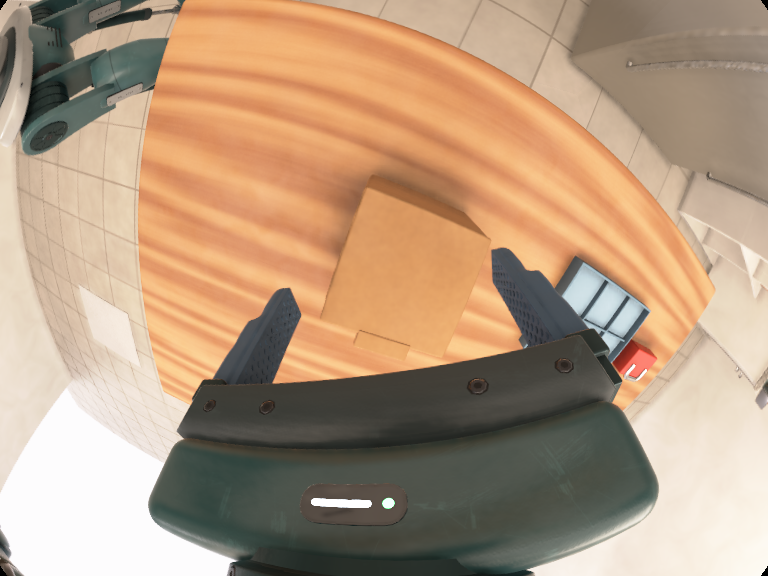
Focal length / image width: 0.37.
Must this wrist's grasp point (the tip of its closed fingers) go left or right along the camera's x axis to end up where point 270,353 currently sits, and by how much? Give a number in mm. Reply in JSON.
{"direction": "left", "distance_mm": 55}

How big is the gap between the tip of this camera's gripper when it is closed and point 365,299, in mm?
29

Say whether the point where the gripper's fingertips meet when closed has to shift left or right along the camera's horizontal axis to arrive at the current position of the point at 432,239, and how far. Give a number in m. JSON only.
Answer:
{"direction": "right", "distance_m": 0.027}

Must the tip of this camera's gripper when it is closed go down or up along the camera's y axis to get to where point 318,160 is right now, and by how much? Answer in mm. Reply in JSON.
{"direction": "up", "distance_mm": 106}

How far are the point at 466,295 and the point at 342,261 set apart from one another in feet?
0.272

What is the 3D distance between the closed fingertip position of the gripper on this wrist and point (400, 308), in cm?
3.2

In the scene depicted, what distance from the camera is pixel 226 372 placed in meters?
0.097

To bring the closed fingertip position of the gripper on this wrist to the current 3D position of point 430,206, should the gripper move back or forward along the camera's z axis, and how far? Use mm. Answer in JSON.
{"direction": "forward", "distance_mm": 38}

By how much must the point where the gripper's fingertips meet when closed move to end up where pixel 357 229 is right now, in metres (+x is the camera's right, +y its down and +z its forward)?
(-0.019, -0.033, 0.014)

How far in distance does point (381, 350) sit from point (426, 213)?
0.300 feet

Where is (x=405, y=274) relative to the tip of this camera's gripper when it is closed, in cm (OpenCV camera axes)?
(1.0, -0.6, 2.3)

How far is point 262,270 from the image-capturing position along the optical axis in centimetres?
27.3

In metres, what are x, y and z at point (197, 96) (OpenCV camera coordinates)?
(-0.173, -0.178, 0.183)

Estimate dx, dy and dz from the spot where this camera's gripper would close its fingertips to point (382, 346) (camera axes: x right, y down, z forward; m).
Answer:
(-0.004, 0.040, 0.030)

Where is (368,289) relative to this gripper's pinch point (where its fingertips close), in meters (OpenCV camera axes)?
(-0.013, 0.003, 0.022)

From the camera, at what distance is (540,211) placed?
0.237m

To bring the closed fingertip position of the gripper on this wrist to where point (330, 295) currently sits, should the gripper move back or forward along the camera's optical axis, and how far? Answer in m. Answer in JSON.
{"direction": "forward", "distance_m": 0.020}

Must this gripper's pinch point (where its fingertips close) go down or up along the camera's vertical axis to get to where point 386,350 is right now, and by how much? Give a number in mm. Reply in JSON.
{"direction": "down", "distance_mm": 43}

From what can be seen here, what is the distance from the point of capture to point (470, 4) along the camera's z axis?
2.046ft

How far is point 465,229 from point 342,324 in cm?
9.8
